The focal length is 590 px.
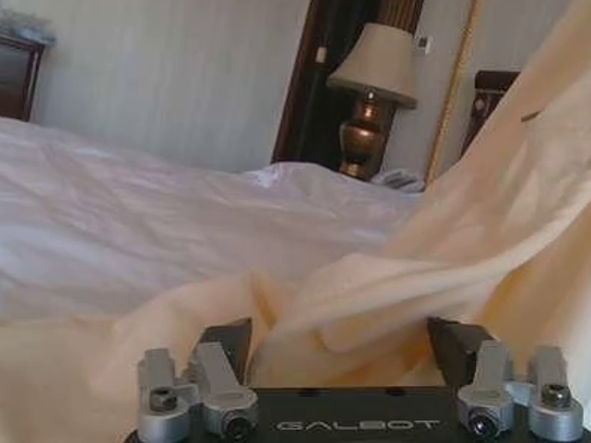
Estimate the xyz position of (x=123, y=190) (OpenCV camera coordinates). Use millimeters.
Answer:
(-272, -50, 937)

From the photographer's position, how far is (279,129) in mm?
4002

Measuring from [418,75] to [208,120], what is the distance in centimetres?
149.7

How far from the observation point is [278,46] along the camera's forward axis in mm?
3885

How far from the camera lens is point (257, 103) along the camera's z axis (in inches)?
154.07

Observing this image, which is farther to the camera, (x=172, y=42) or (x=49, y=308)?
(x=172, y=42)

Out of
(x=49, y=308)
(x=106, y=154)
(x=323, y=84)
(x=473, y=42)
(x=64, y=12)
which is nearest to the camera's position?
(x=49, y=308)

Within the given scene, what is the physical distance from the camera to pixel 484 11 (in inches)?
99.16

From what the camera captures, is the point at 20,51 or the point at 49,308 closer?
the point at 49,308

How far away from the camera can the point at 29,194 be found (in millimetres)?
708

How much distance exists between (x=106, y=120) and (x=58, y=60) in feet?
1.373

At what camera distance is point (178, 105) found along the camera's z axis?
3667mm

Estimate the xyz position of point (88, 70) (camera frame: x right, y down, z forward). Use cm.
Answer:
(-118.6, -86.7, 337.0)

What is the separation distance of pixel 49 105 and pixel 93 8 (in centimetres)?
60.1

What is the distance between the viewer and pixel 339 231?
1001 millimetres

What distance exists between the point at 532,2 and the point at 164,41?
2140 mm

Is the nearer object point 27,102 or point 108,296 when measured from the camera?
point 108,296

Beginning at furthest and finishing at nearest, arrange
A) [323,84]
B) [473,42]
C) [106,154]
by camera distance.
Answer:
1. [323,84]
2. [473,42]
3. [106,154]

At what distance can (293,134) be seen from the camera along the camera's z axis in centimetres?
395.0

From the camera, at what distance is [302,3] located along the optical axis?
12.733 ft

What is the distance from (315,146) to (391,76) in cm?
139.6

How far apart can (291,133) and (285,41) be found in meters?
0.619

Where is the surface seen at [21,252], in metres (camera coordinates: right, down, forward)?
(-0.236, 0.027, 0.512)
